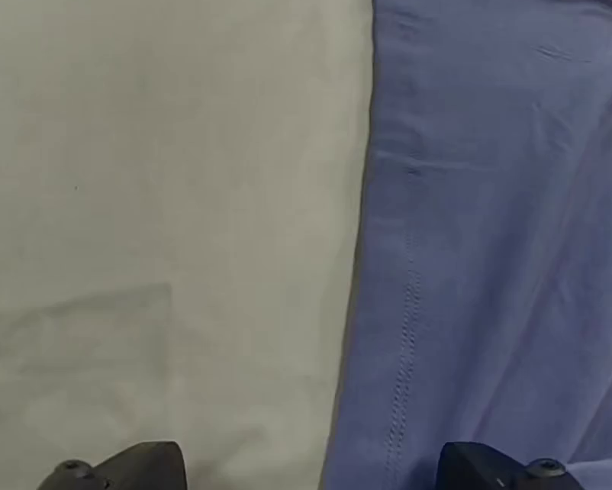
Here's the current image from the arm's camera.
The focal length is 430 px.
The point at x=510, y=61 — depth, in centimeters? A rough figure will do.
About 23 cm
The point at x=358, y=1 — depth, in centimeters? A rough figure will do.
About 27 cm
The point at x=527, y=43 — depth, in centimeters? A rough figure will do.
About 25 cm
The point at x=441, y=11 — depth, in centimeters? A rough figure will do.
About 26 cm
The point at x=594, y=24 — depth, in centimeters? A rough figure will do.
About 27 cm
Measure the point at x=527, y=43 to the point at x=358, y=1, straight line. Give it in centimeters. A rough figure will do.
About 12 cm
